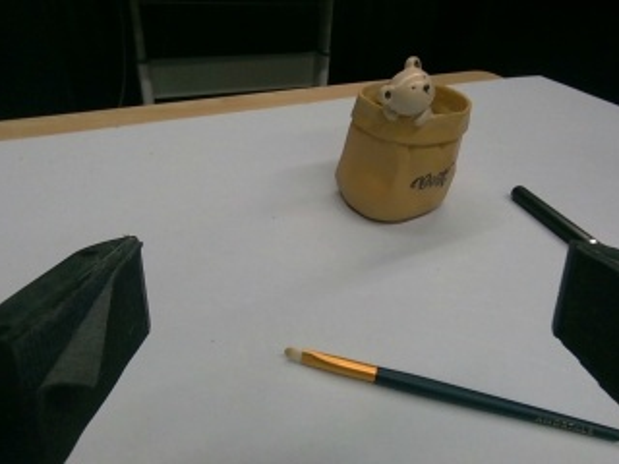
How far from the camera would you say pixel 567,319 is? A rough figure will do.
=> Close to 87 mm.
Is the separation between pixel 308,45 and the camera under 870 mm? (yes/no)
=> No
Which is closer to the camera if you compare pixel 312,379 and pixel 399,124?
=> Pixel 312,379 is in front.
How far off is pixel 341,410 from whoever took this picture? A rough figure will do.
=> 182 mm.
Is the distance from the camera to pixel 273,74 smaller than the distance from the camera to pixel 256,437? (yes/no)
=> No
